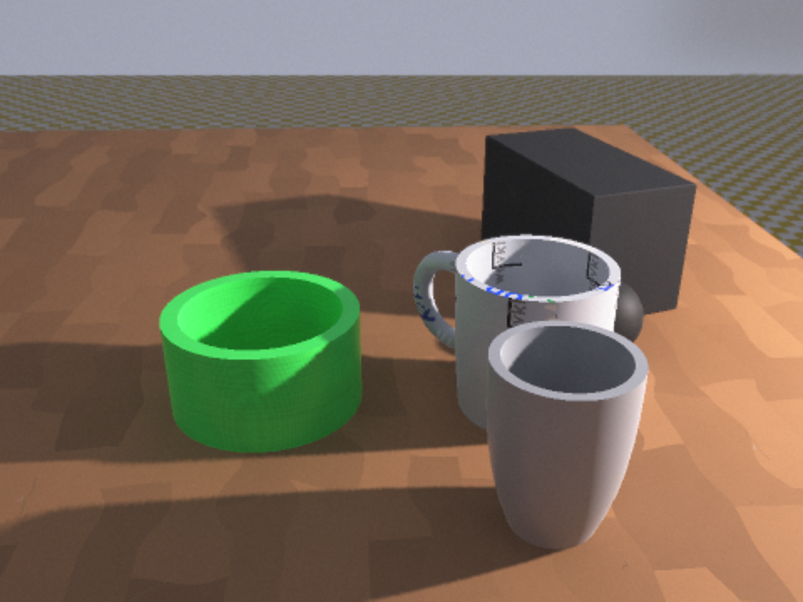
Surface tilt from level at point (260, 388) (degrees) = 90°
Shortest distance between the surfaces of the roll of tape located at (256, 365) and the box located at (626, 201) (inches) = 5 in
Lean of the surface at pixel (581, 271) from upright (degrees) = 0°
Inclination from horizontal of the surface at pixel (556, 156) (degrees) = 0°
